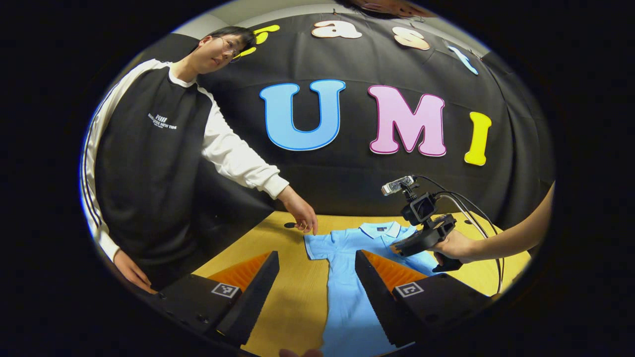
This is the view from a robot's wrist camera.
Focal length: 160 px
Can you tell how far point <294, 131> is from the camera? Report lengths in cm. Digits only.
55.8

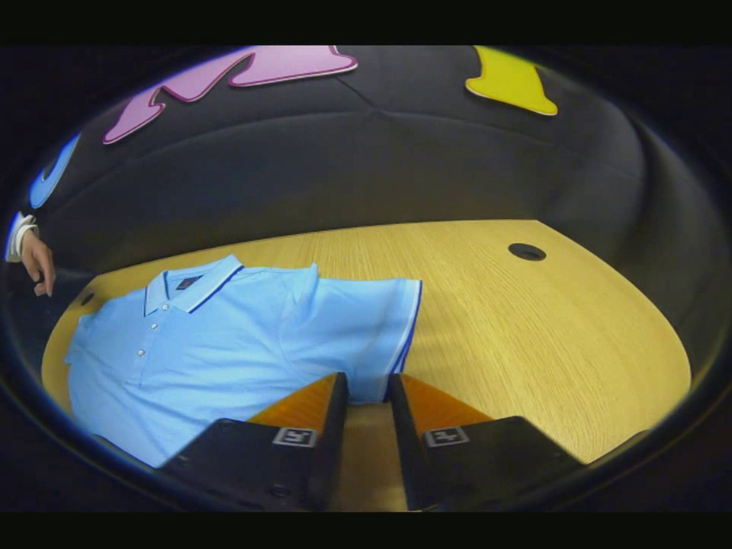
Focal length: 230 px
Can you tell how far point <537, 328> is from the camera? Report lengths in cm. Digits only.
16.5

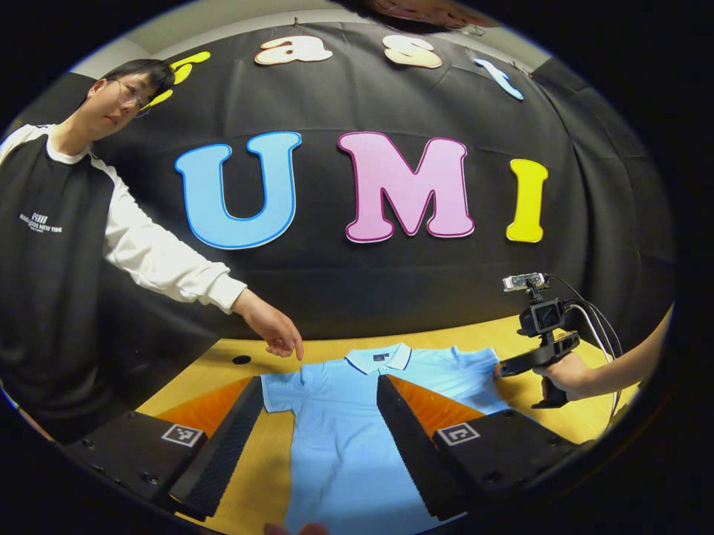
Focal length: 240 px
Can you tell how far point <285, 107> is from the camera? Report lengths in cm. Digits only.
45.0

